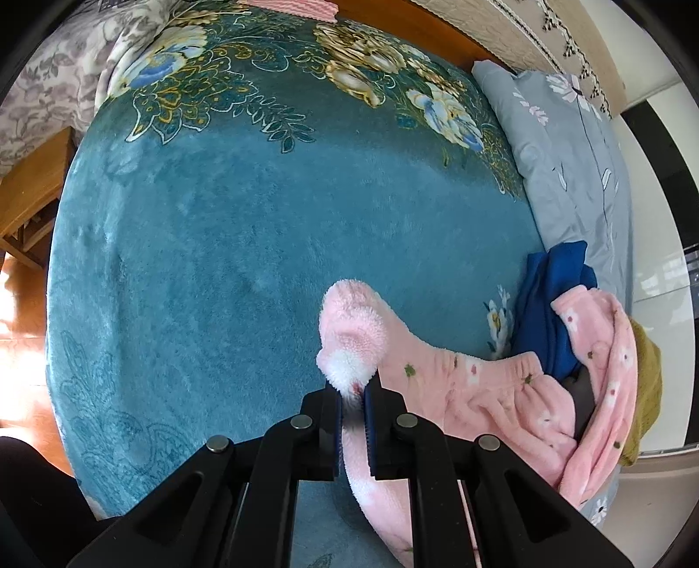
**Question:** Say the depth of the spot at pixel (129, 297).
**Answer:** Approximately 14.6 cm

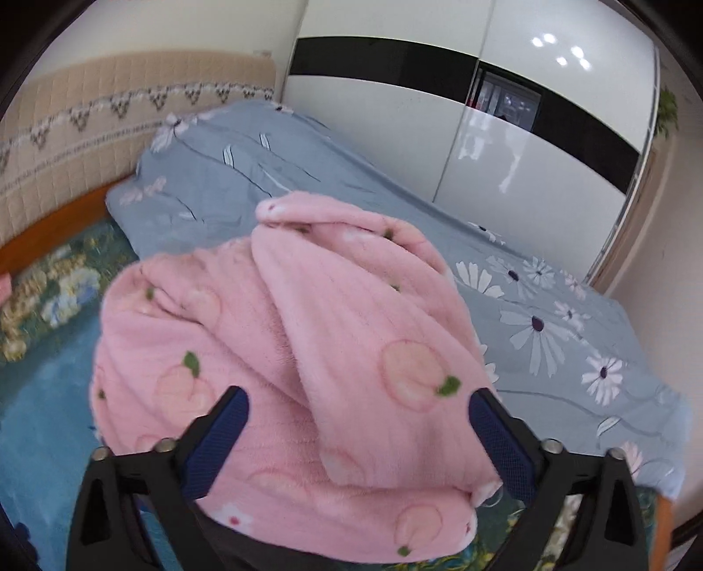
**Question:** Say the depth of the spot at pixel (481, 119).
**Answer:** Approximately 91.1 cm

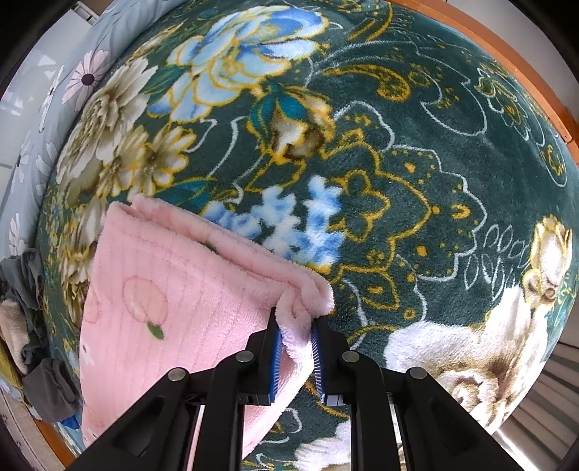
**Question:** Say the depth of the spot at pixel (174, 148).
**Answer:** Approximately 15.0 cm

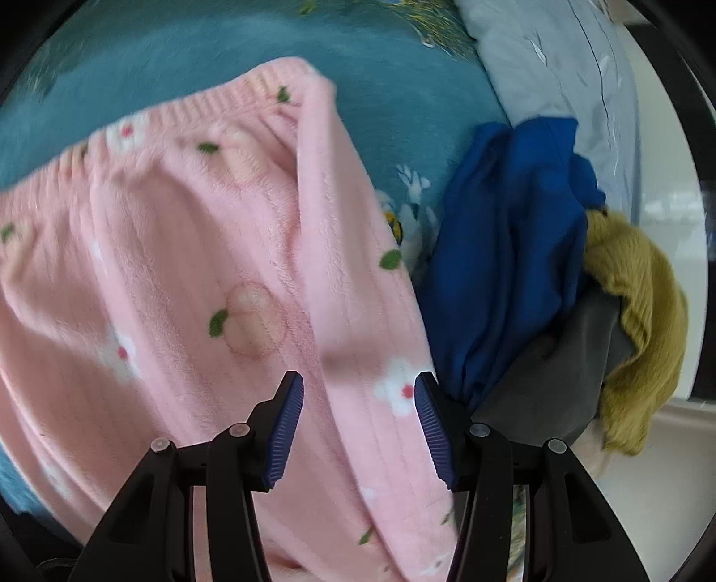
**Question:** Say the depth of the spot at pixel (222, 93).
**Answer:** Approximately 12.2 cm

